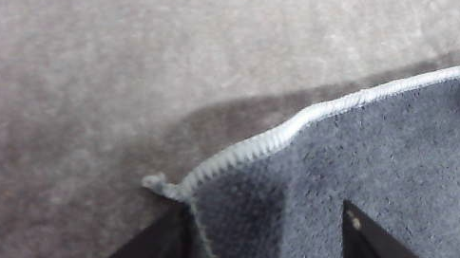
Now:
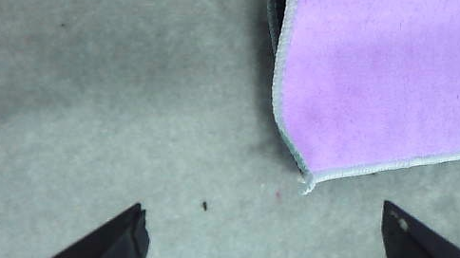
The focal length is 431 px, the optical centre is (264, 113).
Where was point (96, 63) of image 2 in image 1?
out of view
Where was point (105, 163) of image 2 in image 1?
out of view
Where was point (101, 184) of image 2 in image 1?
out of view
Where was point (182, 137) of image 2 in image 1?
out of view
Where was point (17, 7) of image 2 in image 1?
out of view
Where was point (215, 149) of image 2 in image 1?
out of view
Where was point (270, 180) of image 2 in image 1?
out of view
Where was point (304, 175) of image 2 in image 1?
out of view
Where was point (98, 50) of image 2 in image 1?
out of view
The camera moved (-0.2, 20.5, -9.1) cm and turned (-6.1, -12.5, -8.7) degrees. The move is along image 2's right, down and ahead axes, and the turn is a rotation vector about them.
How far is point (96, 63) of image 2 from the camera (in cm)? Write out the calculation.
Match in image 1: out of view, so can't triangulate
Depth by eye: about 20.3 cm
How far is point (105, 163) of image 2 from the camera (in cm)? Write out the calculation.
Match in image 1: out of view, so can't triangulate
Depth by eye: about 20.7 cm
